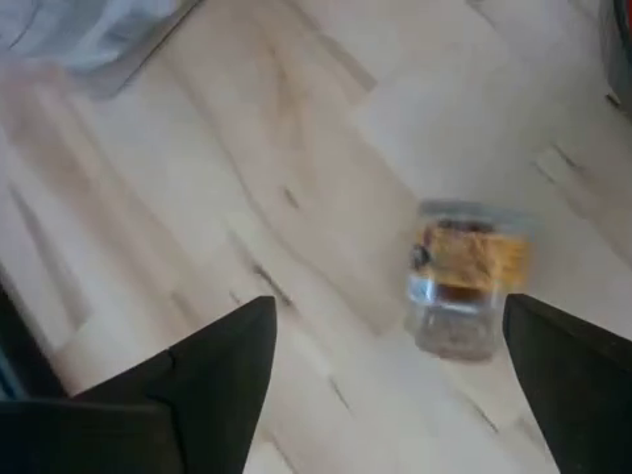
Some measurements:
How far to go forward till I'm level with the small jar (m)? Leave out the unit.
0.041
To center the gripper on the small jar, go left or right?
right
